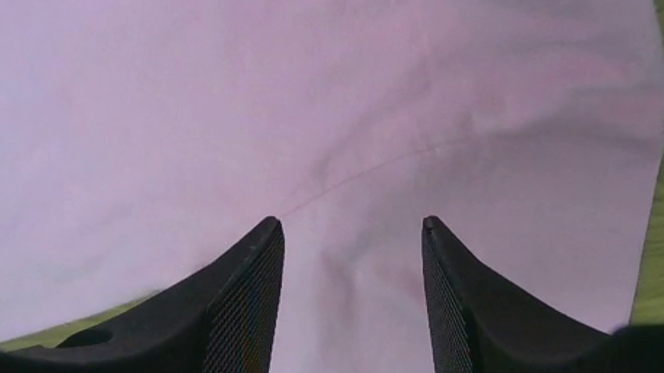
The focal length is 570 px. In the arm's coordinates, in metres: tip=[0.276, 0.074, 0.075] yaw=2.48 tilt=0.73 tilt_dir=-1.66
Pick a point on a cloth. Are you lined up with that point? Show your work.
Cloth: at (350, 21)
Going straight down, the gripper lands at: (431, 165)
Gap right in the picture ≈ -0.030 m
Gap up in the picture ≈ 0.050 m
Picture right, in the arm's axes = (cos(yaw), sin(yaw)) = (cos(2.48), sin(2.48)) = (-0.789, 0.614)
Picture up, in the arm's axes = (-sin(yaw), cos(yaw)) = (-0.614, -0.789)
Move = gap right × picture right + gap up × picture up = -0.030 × (-0.789, 0.614) + 0.050 × (-0.614, -0.789) = (-0.007, -0.058) m
Target = tip + move = (0.276, 0.074) + (-0.007, -0.058) = (0.269, 0.016) m
Distance to move = √((-0.007)² + (-0.058)²) = 0.058 m
Lined up (within 0.02 m)? 0.058 ≥ 0.02, so no
